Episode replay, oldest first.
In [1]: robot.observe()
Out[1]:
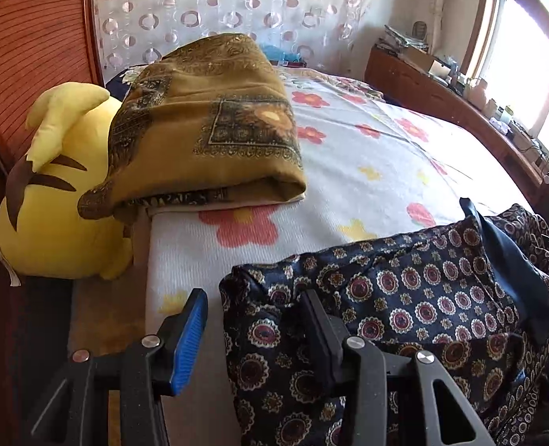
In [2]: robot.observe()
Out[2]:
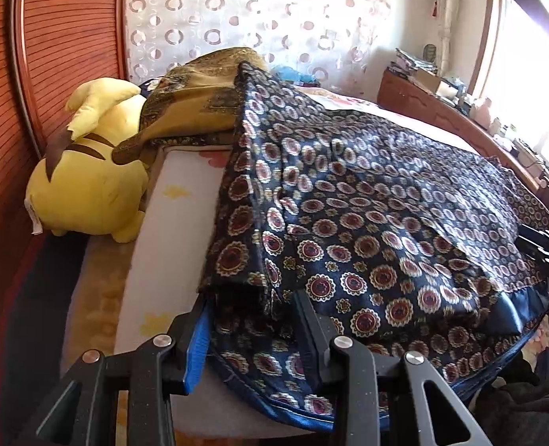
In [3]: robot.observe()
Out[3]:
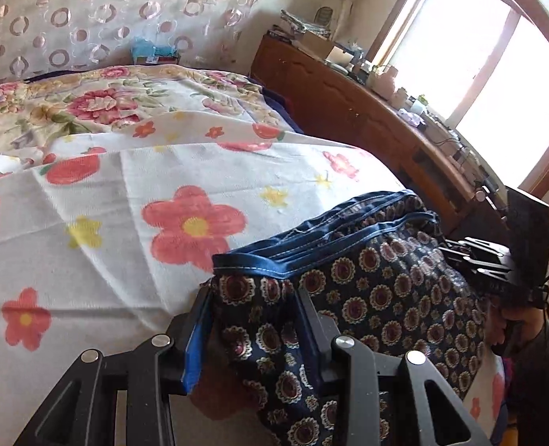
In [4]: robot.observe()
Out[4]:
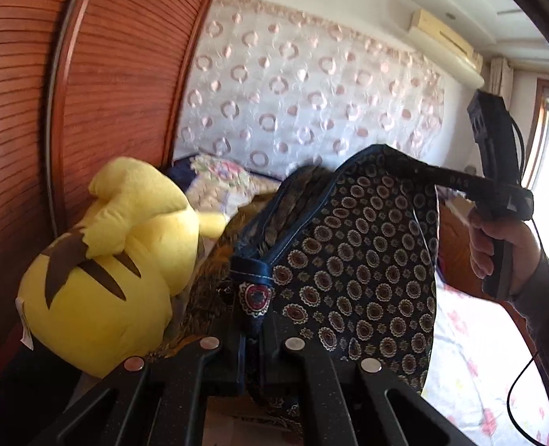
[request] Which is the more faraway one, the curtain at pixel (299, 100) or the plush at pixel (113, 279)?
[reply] The curtain
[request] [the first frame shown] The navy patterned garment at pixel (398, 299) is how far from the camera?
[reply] Around 12.7 centimetres
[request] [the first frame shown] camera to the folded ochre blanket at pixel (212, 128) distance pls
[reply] Around 16.2 centimetres
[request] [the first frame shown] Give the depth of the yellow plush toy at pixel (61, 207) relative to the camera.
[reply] Around 24.4 centimetres
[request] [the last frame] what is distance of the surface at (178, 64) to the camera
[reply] Around 83.0 centimetres
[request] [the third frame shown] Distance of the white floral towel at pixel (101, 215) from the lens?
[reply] Around 13.1 centimetres
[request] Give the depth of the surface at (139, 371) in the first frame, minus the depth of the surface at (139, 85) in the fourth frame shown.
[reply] -57.3 centimetres
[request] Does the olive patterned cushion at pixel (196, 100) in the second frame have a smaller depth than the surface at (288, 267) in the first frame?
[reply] Nope
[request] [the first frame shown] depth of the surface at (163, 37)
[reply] Around 137.7 centimetres
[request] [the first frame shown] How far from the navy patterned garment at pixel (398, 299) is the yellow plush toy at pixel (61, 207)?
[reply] Around 39.1 centimetres
